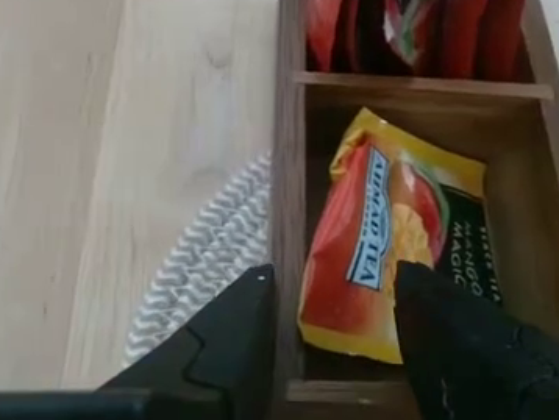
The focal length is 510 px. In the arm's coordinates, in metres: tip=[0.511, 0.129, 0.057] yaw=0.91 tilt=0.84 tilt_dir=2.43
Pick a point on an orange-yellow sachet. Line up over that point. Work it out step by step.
Orange-yellow sachet: pixel (389, 245)
Where the gripper would land: (330, 275)
Offset right in the picture ≈ 0.013 m
Offset up in the picture ≈ 0.008 m
Picture right, in the arm's axes = (cos(yaw), sin(yaw)) = (cos(0.91), sin(0.91)) = (0.614, 0.790)
Picture up, in the arm's axes = (-sin(yaw), cos(yaw)) = (-0.790, 0.614)
Move = offset right × picture right + offset up × picture up = 0.013 × (0.614, 0.790) + 0.008 × (-0.790, 0.614) = (0.002, 0.015) m
New position = tip + move = (0.511, 0.129) + (0.002, 0.015) = (0.513, 0.144) m
Length of the move = √(0.002² + 0.015²) = 0.015 m
Lined up before moving (within 0.02 m)? 0.015 < 0.02, so yes
